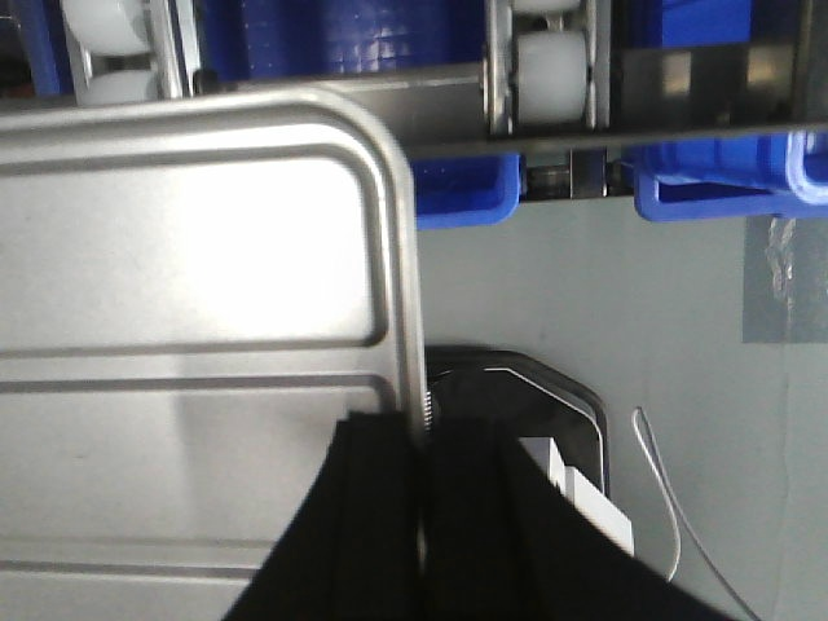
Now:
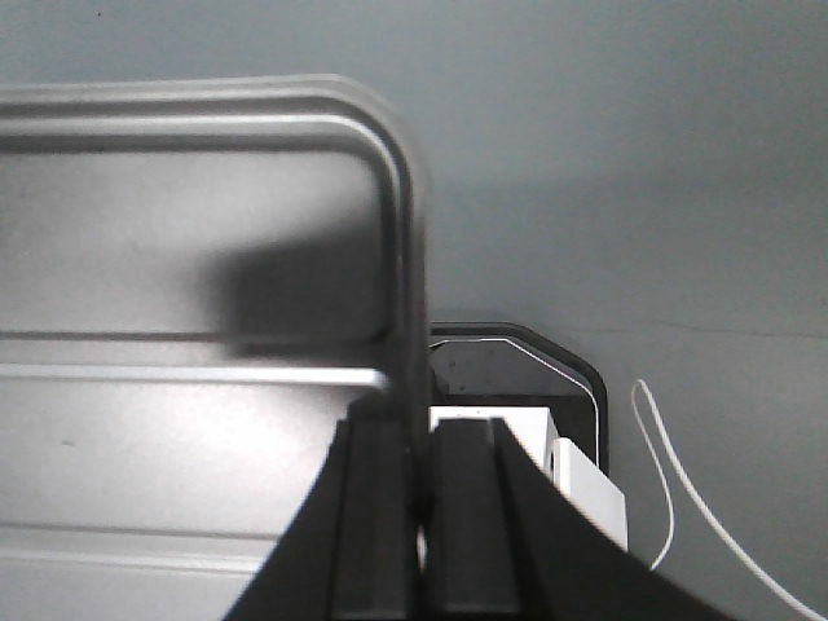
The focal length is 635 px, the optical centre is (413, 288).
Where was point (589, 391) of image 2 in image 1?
[592, 418]
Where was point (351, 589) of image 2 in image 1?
on the gripper
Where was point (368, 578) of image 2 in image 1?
on the gripper
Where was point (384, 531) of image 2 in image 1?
on the gripper
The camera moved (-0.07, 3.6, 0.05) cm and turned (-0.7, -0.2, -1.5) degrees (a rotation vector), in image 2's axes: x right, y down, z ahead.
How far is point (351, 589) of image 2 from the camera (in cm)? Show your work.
Match in image 1: it moves with the camera, so can't triangulate
Depth ~ 7.7 cm
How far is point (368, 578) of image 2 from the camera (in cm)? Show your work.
Match in image 1: it moves with the camera, so can't triangulate
Depth ~ 7.9 cm
